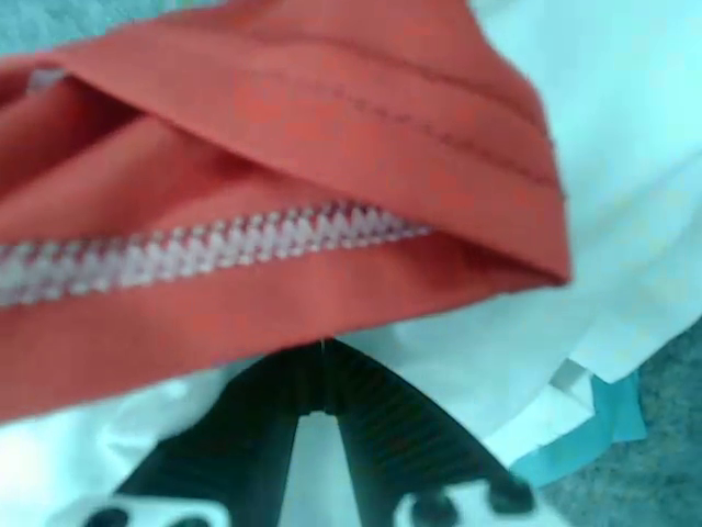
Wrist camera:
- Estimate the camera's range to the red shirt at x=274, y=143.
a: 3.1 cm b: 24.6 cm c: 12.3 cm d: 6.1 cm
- d
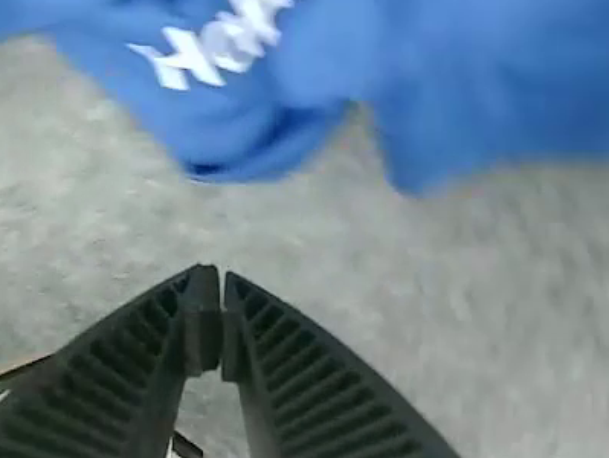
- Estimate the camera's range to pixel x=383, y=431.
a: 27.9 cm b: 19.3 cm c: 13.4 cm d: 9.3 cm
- d
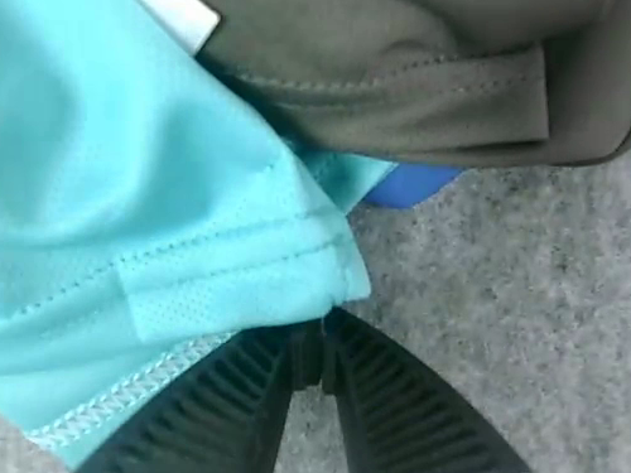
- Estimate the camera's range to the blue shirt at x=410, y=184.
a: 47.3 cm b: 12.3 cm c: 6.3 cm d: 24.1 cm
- b
